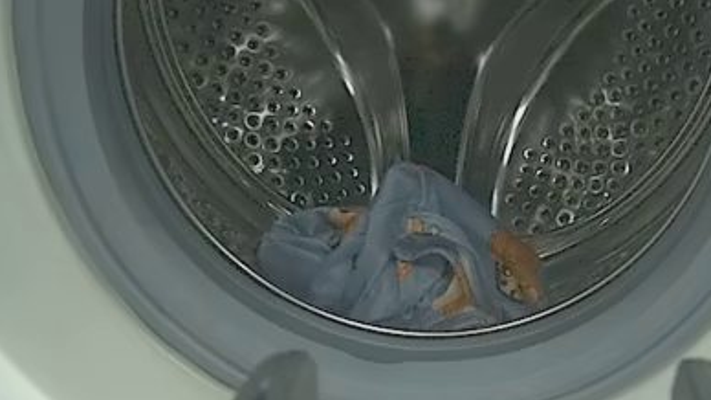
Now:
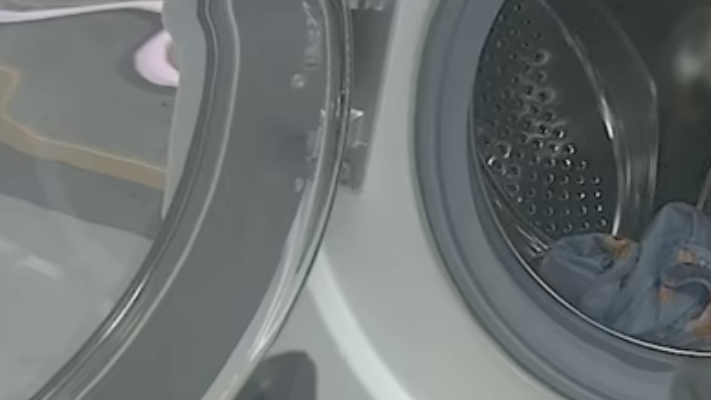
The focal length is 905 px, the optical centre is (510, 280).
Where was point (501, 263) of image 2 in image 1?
[178, 261]
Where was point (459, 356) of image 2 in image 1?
[143, 380]
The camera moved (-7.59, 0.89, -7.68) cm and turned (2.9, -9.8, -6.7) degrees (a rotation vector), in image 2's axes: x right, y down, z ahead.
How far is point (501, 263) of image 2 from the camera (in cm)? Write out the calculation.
In image 1: (178, 261)
Lens distortion: small
Without the rotation = (178, 261) rotated by (-2.9, 9.8, 6.7) degrees = (346, 279)
Parallax in x = 346 − 501 = -155 px
Pixels from centre = 346 − 510 = -164 px
Depth = (focal length × move right − pixels from centre × move ahead) ÷ parallax = (905 × (-7.59) − (-164) × (-7.68)) ÷ (-155) = (-6868.95 − 1259.52) ÷ (-155) = -8128.47 ÷ (-155) = 52.4 cm
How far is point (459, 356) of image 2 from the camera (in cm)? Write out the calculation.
In image 1: (143, 380)
Lens distortion: small
Without the rotation = (143, 380) rotated by (-2.9, 9.8, 6.7) degrees = (300, 387)
Parallax in x = 300 − 459 = -159 px
Pixels from centre = 300 − 510 = -210 px
Depth = (focal length × move right − pixels from centre × move ahead) ÷ parallax = (905 × (-7.59) − (-210) × (-7.68)) ÷ (-159) = (-6868.95 − 1612.8) ÷ (-159) = -8481.75 ÷ (-159) = 53.3 cm
